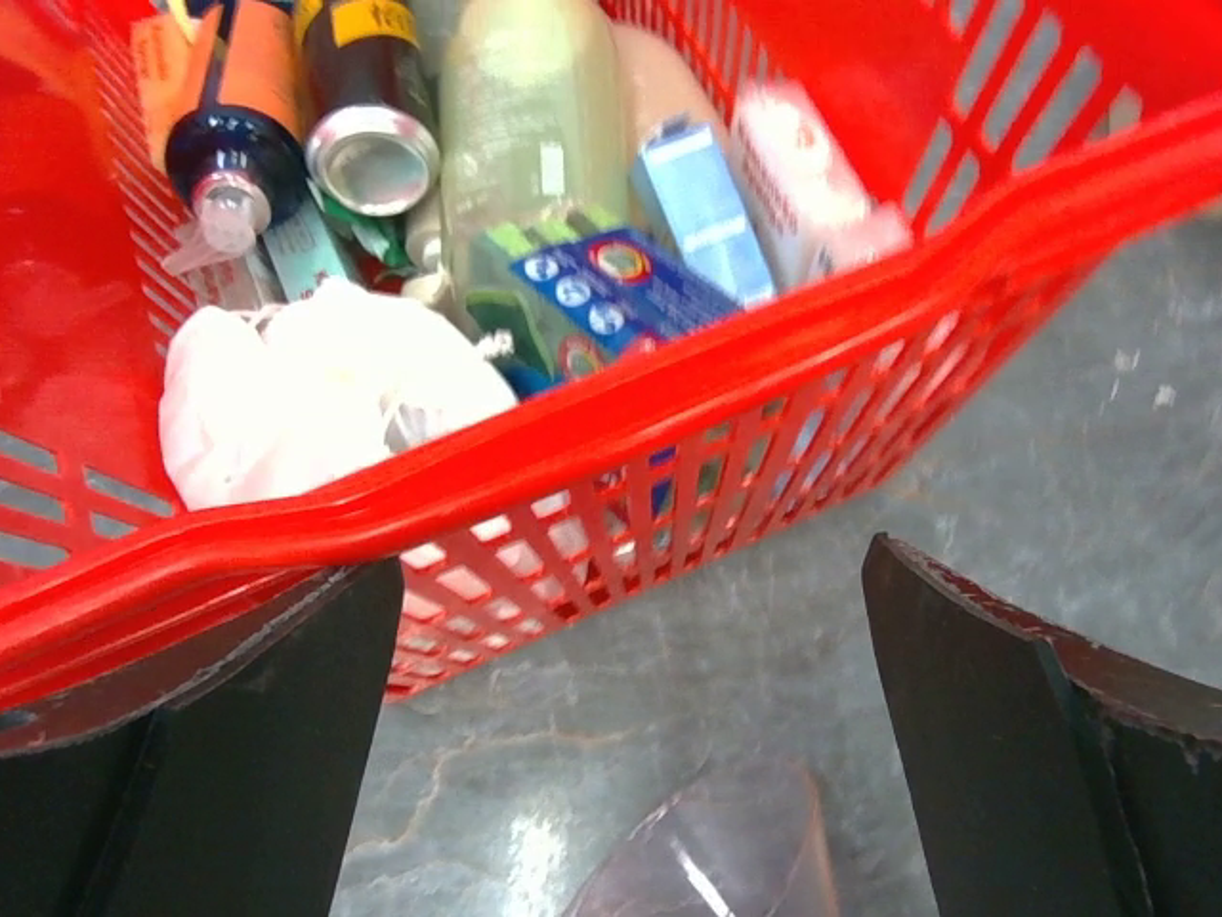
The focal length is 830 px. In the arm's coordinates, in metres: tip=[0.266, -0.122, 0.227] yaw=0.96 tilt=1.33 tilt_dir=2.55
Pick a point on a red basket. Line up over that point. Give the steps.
Red basket: pixel (2, 314)
Going straight down, the gripper lands at: (668, 733)
Gap right in the picture ≈ -0.188 m
Gap up in the picture ≈ 0.096 m
Picture right, in the arm's axes = (cos(yaw), sin(yaw)) = (cos(0.96), sin(0.96)) = (0.574, 0.819)
Picture up, in the arm's axes = (-sin(yaw), cos(yaw)) = (-0.819, 0.574)
Move = gap right × picture right + gap up × picture up = -0.188 × (0.574, 0.819) + 0.096 × (-0.819, 0.574) = (-0.187, -0.099) m
New position = tip + move = (0.266, -0.122) + (-0.187, -0.099) = (0.079, -0.221) m
Distance to move = √((-0.187)² + (-0.099)²) = 0.212 m
Lined up to begin with (within 0.02 m)? 0.212 ≥ 0.02, so no
